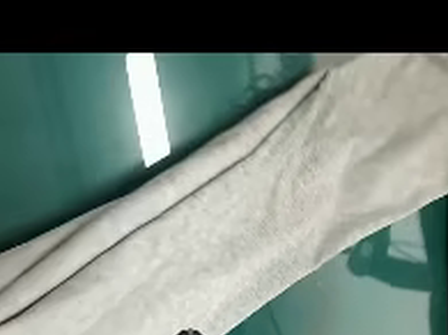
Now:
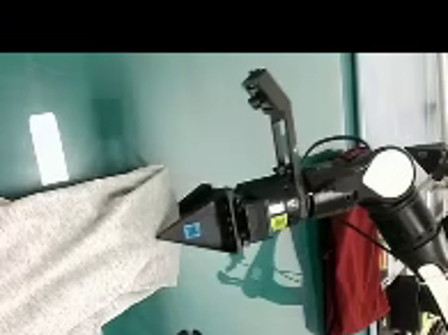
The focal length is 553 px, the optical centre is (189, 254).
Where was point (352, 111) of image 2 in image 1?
out of view
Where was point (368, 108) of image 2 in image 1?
out of view
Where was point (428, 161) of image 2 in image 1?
out of view
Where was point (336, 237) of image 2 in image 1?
out of view
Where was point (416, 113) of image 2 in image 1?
out of view
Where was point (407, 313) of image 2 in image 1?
out of view
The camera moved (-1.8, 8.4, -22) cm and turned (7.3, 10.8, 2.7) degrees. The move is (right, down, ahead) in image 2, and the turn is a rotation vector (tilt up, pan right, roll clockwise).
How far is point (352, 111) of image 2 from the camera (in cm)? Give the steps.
In image 1: out of view, so can't triangulate
Estimated depth ≈ 106.0 cm
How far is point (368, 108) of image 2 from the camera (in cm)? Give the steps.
In image 1: out of view, so can't triangulate
Estimated depth ≈ 113.6 cm
